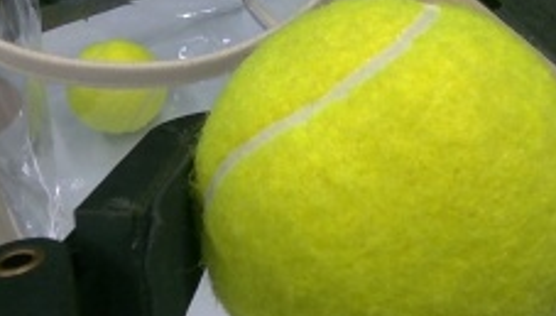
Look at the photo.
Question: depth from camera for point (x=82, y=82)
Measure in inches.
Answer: roughly 6.6 in

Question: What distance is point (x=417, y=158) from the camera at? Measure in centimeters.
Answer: roughly 6.5 cm

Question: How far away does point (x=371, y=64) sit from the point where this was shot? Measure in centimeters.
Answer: roughly 6.9 cm

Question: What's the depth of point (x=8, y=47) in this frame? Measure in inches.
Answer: roughly 6.6 in

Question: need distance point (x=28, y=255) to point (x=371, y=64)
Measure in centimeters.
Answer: roughly 5.0 cm

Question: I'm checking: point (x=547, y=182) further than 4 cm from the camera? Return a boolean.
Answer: true

